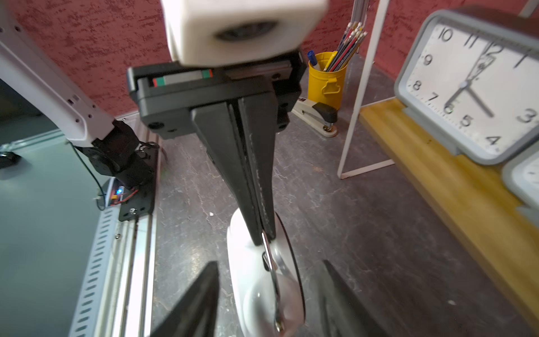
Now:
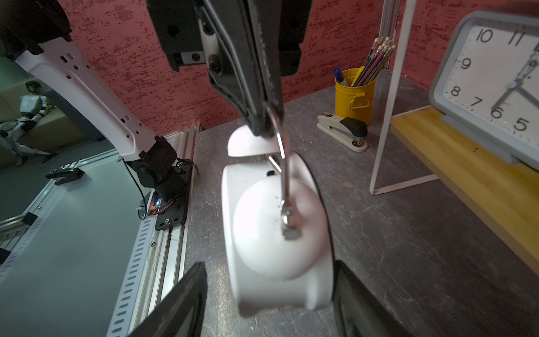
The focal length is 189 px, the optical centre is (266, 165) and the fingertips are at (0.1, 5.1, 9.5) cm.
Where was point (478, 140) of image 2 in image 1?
[432, 133]
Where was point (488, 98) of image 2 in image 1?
[443, 95]
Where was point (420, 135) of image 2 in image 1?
[385, 125]
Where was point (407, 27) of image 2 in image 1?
[381, 18]
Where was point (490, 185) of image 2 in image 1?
[438, 174]
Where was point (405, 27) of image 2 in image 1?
[379, 19]
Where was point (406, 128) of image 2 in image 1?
[373, 118]
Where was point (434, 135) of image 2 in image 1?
[396, 126]
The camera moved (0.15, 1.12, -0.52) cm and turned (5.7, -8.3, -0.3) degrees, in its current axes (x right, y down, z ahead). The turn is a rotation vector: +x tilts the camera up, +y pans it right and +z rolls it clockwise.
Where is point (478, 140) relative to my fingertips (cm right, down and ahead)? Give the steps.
In image 1: (432, 133)
Lens distortion: small
Corrected for the turn = (432, 133) rotated by (-5.7, 8.3, 0.3) degrees = (485, 150)
Shift in y = 150 - 140 = 10 px
Pixels from centre = 150 - 165 = -15 px
Depth = (focal length * move down - pixels from centre * move ahead) / shift = (189 * 1.12 - (-15) * (-0.52)) / 10 = (211.68 - 7.8) / 10 = 203.88 / 10 = 20.4 cm
Right of the camera ~ 23.0 cm
Down from the camera ~ -2.5 cm
From the fingertips = (right, down, depth) - fingertips = (23.0, -2.5, 20.4) - (0.1, 5.1, 9.5) = (22.9, -7.6, 10.9) cm
Is that point where the fingertips would close? no
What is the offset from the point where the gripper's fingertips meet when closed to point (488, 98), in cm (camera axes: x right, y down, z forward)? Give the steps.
In image 1: (443, 95)
Lens distortion: small
Corrected for the turn = (443, 95) rotated by (-5.7, 8.3, 0.3) degrees = (495, 107)
Shift in y = 107 - 98 = 9 px, too small to triangulate
Depth ~ 19.1 cm
Right of the camera ~ 22.5 cm
Down from the camera ~ -6.2 cm
From the fingertips = (right, down, depth) - fingertips = (22.5, -6.2, 19.1) - (0.1, 5.1, 9.5) = (22.4, -11.3, 9.6) cm
Is that point where the fingertips would close? no
